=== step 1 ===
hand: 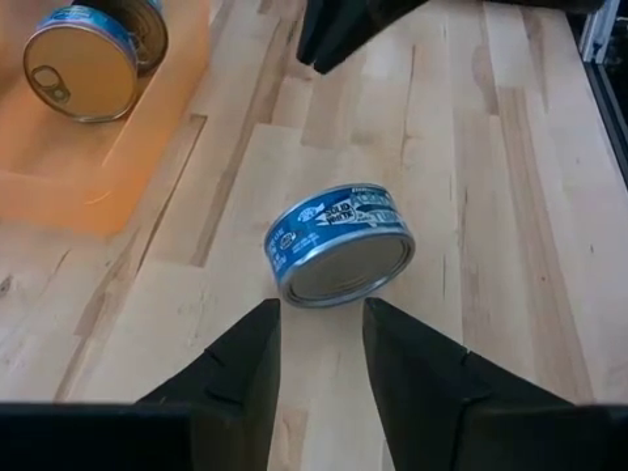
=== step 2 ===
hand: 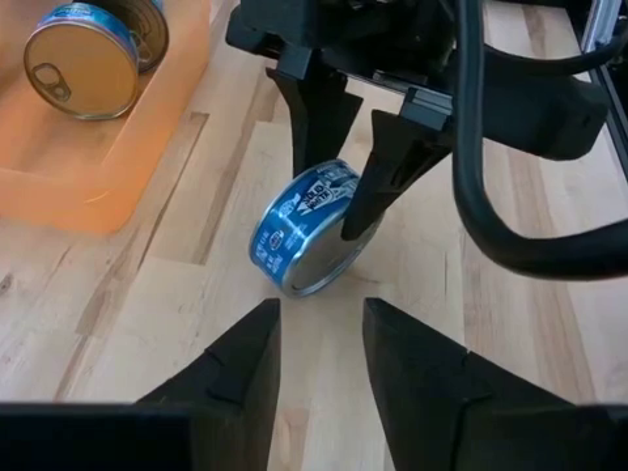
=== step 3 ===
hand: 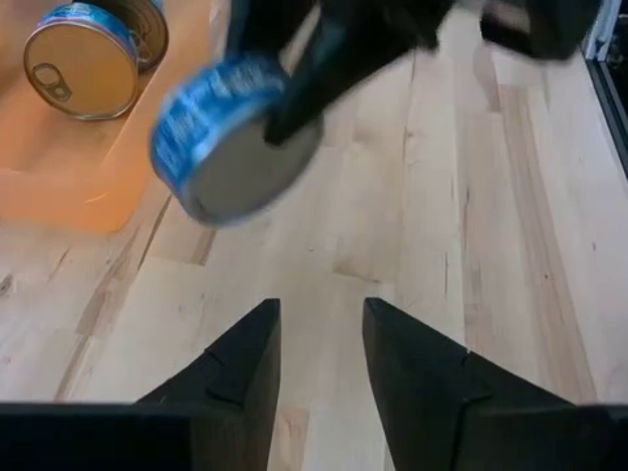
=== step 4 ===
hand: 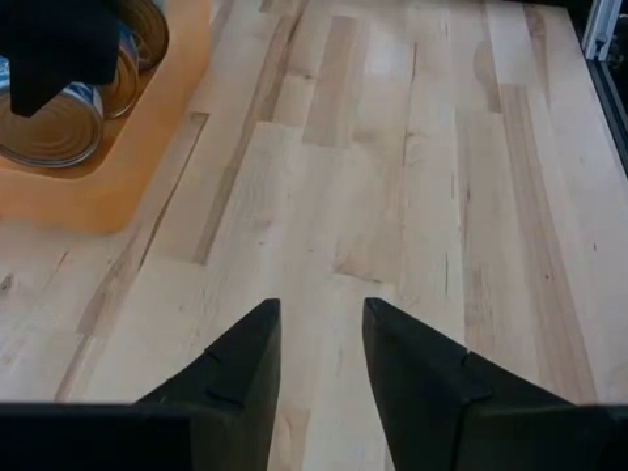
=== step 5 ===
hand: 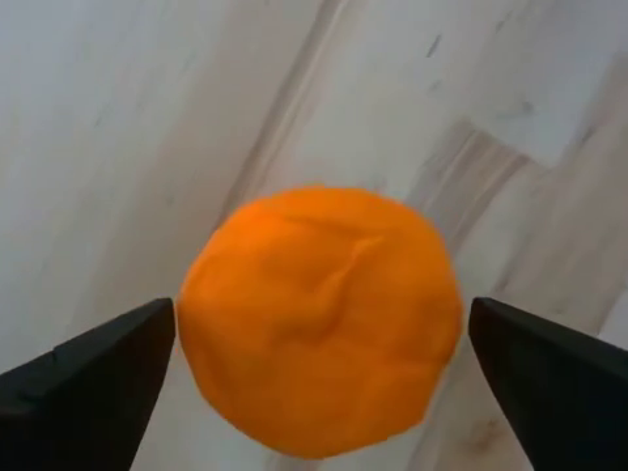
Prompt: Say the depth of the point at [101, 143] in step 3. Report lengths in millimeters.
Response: 349

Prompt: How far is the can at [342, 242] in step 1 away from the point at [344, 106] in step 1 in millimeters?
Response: 225

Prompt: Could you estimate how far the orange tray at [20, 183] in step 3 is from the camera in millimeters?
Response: 250

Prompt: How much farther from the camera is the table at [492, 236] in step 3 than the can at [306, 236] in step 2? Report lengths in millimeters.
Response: 103

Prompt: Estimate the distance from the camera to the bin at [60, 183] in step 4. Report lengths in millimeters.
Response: 243

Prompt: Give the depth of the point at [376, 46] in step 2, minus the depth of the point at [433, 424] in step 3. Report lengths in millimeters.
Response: 122

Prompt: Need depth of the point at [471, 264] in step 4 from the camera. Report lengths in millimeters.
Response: 307

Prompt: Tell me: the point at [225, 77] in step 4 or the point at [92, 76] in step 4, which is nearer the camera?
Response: point at [92, 76] in step 4

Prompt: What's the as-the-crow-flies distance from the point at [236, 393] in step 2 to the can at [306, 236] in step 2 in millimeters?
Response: 162

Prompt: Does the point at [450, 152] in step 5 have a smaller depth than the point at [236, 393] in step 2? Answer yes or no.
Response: No

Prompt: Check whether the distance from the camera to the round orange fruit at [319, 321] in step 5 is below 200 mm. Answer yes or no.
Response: Yes

